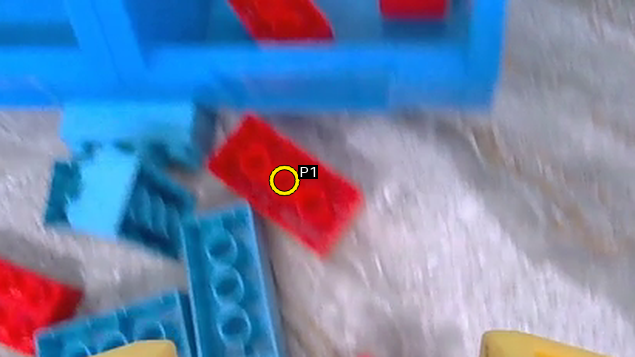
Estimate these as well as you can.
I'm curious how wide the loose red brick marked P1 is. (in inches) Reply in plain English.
The real-world width of the loose red brick marked P1 is close to 1.3 in.

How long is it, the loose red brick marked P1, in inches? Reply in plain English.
At full length, the loose red brick marked P1 measures close to 2.6 in.

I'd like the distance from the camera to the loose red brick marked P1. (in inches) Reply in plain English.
The depth of the loose red brick marked P1 is 10.2 in.

